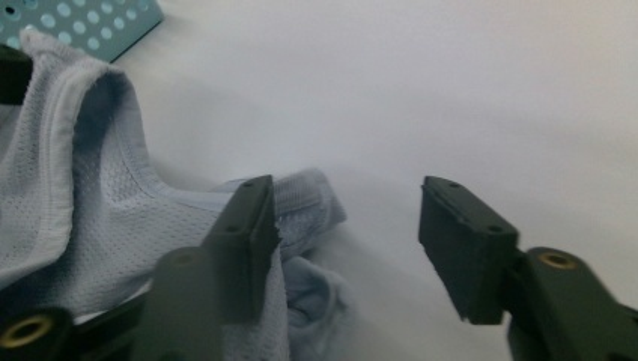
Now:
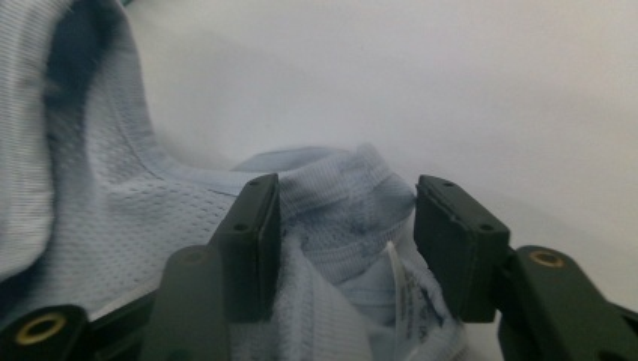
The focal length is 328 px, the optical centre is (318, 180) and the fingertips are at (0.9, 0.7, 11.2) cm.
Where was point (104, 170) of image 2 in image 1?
[110, 192]
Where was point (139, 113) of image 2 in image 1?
[139, 151]
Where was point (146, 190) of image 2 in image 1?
[140, 206]
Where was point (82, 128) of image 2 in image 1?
[97, 164]
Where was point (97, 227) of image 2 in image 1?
[102, 237]
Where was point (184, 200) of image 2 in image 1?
[169, 213]
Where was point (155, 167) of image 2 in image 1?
[149, 189]
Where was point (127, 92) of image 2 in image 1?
[131, 137]
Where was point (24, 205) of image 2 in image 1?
[52, 218]
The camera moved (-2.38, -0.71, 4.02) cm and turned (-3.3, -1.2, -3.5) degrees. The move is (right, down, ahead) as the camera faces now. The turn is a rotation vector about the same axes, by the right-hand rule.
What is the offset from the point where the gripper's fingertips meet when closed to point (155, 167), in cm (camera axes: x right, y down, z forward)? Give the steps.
In image 1: (149, 189)
Lens distortion: small
Without the rotation = (149, 189) rotated by (3.3, 1.2, 3.5) degrees = (158, 160)
Parallax in y = 160 - 167 = -7 px, too small to triangulate
Depth: about 13.1 cm
Right of the camera = (x - centre x) * depth / focal length = (155 - 318) * 13.1 / 328 = -6.5 cm
Down from the camera = (y - centre y) * depth / focal length = (167 - 180) * 13.1 / 328 = -0.5 cm
Offset = (right, down, depth) - fingertips = (-6.5, -0.5, 13.1) - (0.9, 0.7, 11.2) = (-7.4, -1.2, 1.9) cm
Would closing now pinch that exact spot? no
